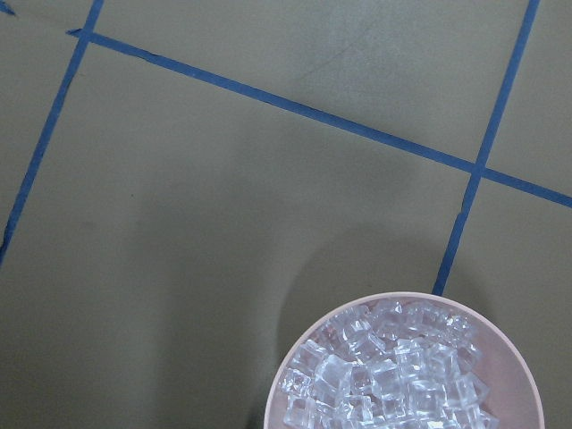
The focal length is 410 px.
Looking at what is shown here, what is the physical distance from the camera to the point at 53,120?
15.68 inches

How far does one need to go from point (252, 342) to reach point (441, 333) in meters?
0.169

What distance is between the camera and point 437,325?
1.083ft

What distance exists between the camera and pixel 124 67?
0.400 meters

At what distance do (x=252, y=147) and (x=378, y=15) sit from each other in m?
0.178

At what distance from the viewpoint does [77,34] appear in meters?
0.402

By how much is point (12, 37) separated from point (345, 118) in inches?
13.18

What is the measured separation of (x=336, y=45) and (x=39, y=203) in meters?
0.324

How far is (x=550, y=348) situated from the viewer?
39.1cm

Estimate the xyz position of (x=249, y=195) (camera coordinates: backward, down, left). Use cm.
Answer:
(-39.6, -1.7, 3.6)

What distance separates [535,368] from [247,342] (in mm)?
275

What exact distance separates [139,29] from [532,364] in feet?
1.624

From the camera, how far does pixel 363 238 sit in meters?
0.395

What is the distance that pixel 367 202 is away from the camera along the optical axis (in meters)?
0.396

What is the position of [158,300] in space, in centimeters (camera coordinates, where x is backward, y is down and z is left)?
(-39.2, 8.3, 12.2)

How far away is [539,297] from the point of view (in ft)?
1.290

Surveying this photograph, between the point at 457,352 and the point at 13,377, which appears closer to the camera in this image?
the point at 457,352

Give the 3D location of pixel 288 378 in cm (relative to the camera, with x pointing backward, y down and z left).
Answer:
(-33.4, 13.4, -0.1)

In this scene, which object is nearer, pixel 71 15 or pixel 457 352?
pixel 457 352

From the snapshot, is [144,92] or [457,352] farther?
[144,92]

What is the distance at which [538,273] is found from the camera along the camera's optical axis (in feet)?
1.292
